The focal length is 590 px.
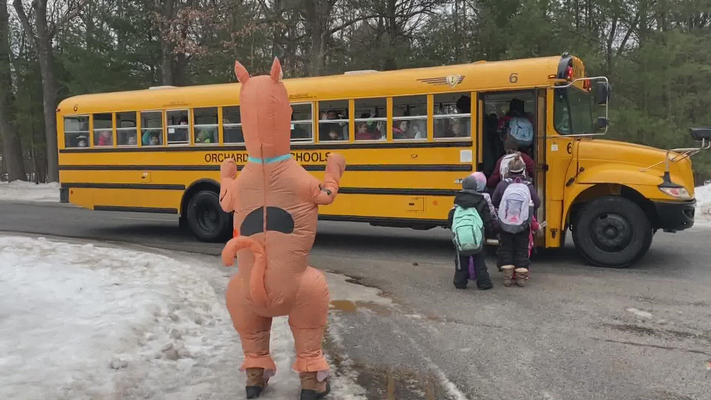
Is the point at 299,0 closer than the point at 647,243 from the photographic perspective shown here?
No

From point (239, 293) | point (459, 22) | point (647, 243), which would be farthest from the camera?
point (459, 22)

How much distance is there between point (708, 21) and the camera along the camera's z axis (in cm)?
2019

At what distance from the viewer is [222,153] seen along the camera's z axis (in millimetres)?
9383

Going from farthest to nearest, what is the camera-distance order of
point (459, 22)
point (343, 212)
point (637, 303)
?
point (459, 22)
point (343, 212)
point (637, 303)

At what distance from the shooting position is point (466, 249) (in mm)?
6203

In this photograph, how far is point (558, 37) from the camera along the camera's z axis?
17469mm

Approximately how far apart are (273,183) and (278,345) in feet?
5.41

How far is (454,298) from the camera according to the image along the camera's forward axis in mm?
6090

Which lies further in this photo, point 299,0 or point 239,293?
point 299,0

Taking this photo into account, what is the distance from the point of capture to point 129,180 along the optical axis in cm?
1026

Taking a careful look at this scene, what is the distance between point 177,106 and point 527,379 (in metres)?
7.61

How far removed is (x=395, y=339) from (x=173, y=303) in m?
1.98

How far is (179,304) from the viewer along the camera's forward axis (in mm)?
5203

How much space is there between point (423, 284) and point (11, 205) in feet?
53.5

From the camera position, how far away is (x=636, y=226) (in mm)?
7129

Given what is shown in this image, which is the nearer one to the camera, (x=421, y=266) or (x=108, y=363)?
(x=108, y=363)

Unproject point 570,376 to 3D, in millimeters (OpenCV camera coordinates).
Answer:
(1467, 1202, 4023)

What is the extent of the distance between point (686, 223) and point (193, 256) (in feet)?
21.4

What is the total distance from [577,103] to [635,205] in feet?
5.01

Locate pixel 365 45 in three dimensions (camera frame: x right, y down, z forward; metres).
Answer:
(0.35, -5.34, 20.41)

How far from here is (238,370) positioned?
403cm

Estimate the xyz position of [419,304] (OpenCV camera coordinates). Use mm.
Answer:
(637, 1045, 5910)
